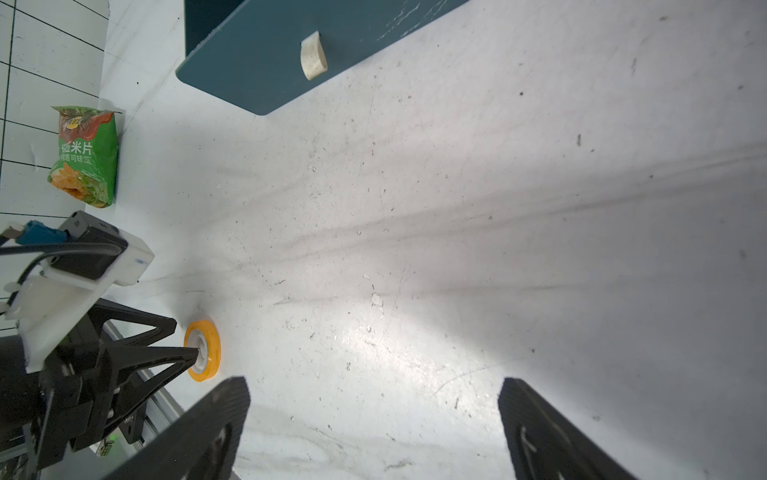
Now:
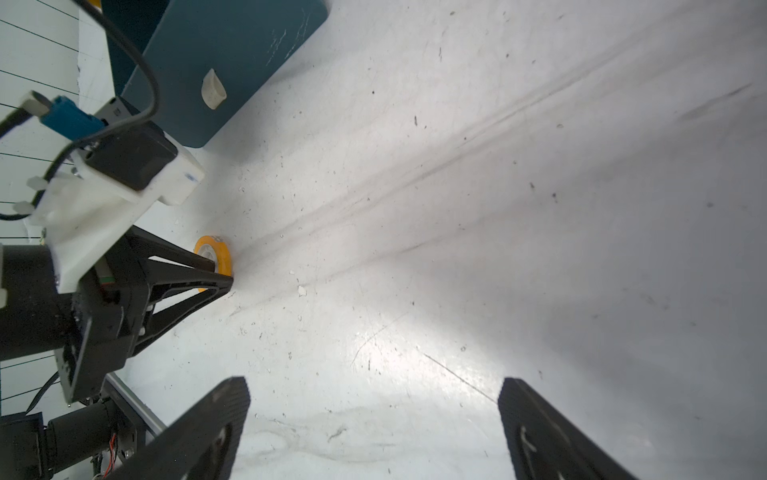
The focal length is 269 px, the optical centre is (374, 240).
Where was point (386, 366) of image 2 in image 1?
[481, 410]
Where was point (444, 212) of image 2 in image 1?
[599, 257]
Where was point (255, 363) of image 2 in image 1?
[300, 363]
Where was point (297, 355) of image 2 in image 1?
[358, 368]
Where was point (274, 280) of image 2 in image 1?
[340, 279]
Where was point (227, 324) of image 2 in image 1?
[269, 312]
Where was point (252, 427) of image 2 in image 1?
[285, 430]
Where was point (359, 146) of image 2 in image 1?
[489, 153]
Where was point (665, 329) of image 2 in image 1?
out of view
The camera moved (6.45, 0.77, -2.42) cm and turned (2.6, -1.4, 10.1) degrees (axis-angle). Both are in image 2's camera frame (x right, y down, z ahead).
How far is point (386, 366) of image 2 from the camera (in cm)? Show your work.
Same point in image 1: (481, 410)
Lens distortion: small, but non-square pixels can throw off triangulation
Estimated depth ~ 15.6 cm
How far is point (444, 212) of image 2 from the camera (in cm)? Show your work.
Same point in image 1: (599, 257)
Lens distortion: small
Corrected for the turn = (599, 257) rotated by (-2.6, 1.4, -10.1) degrees = (611, 228)
Shift in x = 611 - 444 = 167 px
Pixels from centre = 611 - 374 = 237 px
Depth = (focal length * move right - pixels from centre * move ahead) / shift = (269 * 6.45 - 237 * (-2.42)) / 167 = (1735.05 - (-573.54)) / 167 = 2308.59 / 167 = 13.8 cm
